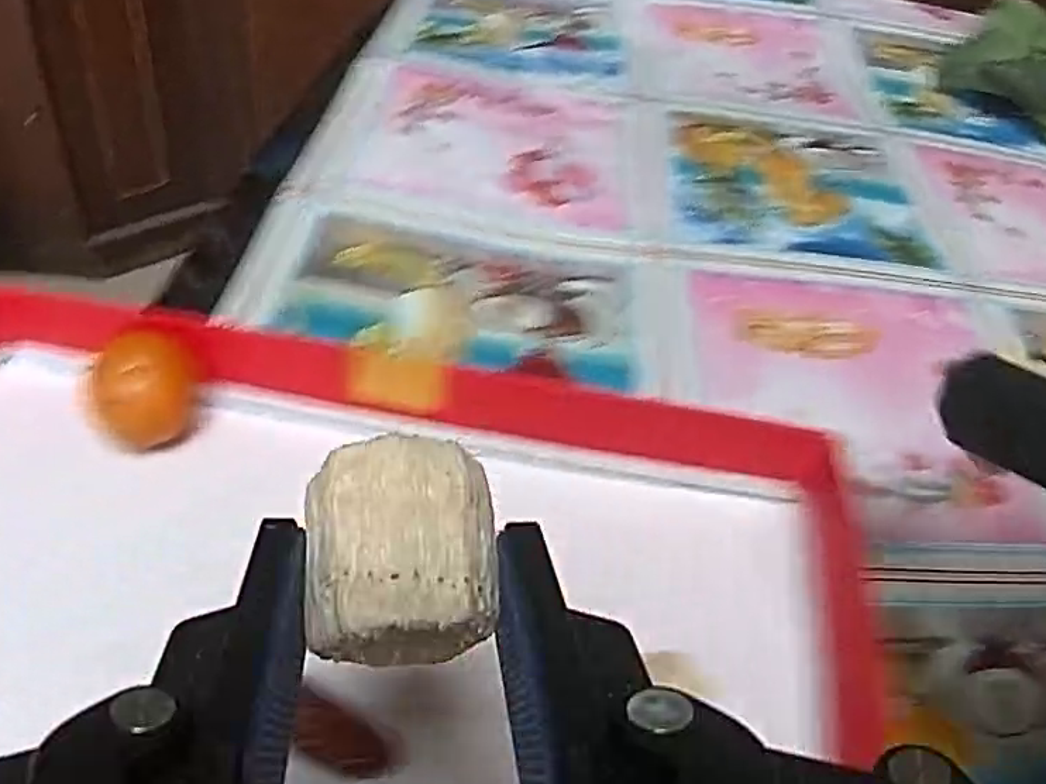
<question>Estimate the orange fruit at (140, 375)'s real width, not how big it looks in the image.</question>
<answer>3.0 cm</answer>
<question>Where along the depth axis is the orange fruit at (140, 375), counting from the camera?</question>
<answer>22.6 cm</answer>
